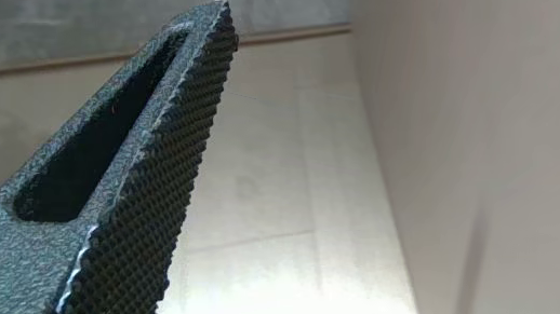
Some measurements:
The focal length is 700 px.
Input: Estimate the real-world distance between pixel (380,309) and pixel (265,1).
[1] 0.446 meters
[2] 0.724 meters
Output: 2
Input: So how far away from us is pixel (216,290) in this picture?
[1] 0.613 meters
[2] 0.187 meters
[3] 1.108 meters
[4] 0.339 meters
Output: 3
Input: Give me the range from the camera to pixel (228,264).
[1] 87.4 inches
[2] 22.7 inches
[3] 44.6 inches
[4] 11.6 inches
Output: 3
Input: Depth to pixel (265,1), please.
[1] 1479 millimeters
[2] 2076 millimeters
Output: 1
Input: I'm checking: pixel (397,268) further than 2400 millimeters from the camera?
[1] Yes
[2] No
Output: 2
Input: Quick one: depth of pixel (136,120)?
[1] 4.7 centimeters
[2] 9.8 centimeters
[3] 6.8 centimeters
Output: 2
